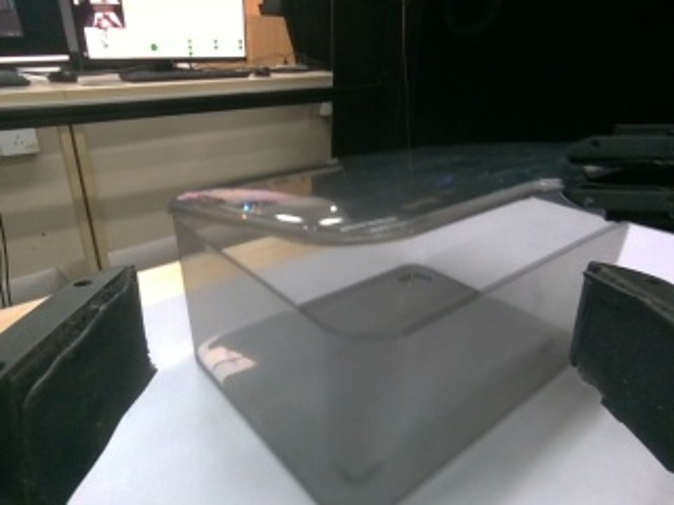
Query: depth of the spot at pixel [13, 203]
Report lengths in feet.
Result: 3.8 feet
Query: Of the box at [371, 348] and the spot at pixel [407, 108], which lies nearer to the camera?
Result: the box at [371, 348]
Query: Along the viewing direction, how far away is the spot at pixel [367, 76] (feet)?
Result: 4.6 feet
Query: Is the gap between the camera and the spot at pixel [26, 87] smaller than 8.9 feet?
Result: yes
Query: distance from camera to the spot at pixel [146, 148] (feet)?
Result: 4.5 feet
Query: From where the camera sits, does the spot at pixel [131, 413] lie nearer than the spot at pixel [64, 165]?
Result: yes
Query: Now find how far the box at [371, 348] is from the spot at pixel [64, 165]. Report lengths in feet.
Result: 4.4 feet
